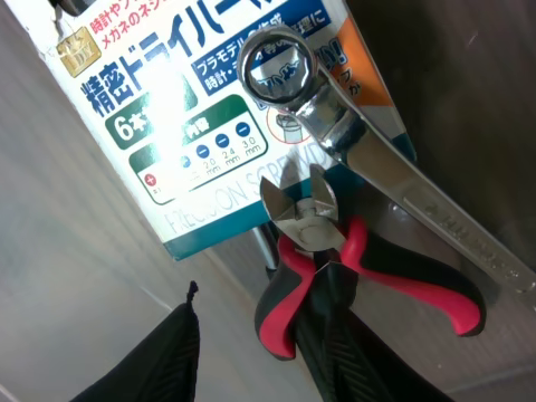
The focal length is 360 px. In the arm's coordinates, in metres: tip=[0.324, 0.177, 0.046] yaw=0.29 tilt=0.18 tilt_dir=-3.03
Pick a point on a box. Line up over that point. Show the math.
Box: pixel (137, 56)
Where the gripper would land: (270, 290)
Gap right in the picture ≈ -0.033 m
Gap up in the picture ≈ 0.067 m
Picture right, in the arm's axes = (cos(yaw), sin(yaw)) = (cos(0.29), sin(0.29)) = (0.958, 0.286)
Picture up, in the arm's axes = (-sin(yaw), cos(yaw)) = (-0.286, 0.958)
Move = gap right × picture right + gap up × picture up = -0.033 × (0.958, 0.286) + 0.067 × (-0.286, 0.958) = (-0.051, 0.055) m
New position = tip + move = (0.324, 0.177) + (-0.051, 0.055) = (0.273, 0.232) m
Length of the move = √((-0.051)² + 0.055²) = 0.075 m
Lined up already (within 0.02 m)? 0.075 ≥ 0.02, so no
